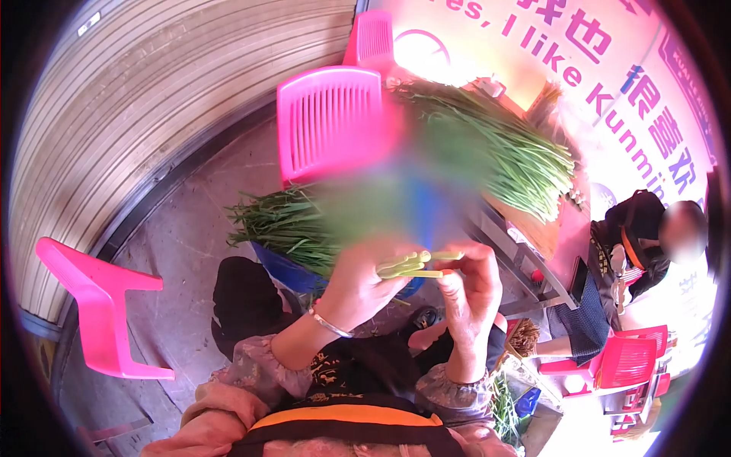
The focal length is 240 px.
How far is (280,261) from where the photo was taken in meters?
0.525

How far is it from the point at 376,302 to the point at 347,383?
293mm

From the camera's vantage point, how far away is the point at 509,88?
0.816 metres

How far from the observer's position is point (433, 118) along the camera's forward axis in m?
0.528

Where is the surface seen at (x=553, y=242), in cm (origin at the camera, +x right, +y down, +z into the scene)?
(51.5, 4.4, 49.0)

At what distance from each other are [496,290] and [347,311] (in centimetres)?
14.7

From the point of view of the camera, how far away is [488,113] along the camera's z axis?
502 mm

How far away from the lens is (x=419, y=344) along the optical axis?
669 millimetres

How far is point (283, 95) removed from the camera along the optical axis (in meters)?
0.431

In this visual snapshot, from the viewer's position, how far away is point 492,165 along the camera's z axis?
0.508 metres

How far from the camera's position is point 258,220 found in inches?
21.34

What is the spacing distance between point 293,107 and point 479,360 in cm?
58.9

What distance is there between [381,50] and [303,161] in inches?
34.79

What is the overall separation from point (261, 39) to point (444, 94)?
2.674 ft

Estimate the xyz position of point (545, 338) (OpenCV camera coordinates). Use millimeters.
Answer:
(935, 584, 846)

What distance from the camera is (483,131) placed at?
47.2cm

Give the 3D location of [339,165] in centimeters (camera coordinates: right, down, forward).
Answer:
(-7.2, -16.7, 63.4)

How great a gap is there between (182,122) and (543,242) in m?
1.366
